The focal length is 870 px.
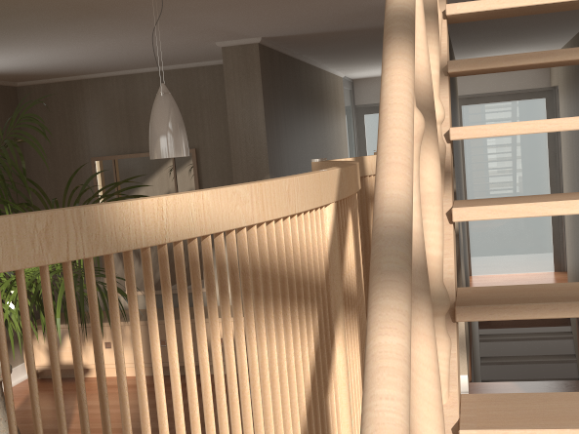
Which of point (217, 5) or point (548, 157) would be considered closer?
point (217, 5)

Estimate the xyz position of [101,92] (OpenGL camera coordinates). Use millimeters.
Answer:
(-1535, 1016, -7061)

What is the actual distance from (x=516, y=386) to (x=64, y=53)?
3.64 meters

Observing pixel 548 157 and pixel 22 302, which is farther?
pixel 548 157

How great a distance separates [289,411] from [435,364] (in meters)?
0.20

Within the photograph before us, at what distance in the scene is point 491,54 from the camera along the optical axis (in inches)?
331

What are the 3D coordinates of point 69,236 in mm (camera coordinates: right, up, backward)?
(-210, -19, -825)

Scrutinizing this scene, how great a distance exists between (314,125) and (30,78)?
7.82ft

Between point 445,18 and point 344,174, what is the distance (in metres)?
1.18

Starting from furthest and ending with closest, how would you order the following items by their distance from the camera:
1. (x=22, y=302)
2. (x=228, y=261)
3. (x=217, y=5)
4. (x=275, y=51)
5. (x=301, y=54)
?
(x=301, y=54) > (x=275, y=51) > (x=217, y=5) > (x=228, y=261) > (x=22, y=302)

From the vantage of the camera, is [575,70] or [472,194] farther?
[472,194]

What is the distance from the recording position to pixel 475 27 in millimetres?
6145

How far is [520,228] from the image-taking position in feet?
32.9

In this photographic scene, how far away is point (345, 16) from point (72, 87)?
117 inches

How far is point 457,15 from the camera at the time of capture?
2.43m

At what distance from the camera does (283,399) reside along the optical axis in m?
1.15

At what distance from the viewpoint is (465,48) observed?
298 inches

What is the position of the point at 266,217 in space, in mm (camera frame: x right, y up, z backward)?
(-30, -1, -1089)

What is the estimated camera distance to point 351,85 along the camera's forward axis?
10140 mm

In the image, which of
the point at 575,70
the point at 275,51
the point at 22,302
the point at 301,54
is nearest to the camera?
the point at 22,302

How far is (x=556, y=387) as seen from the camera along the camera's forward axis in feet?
18.3

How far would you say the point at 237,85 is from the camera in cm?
573

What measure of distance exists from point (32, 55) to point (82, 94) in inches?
61.6
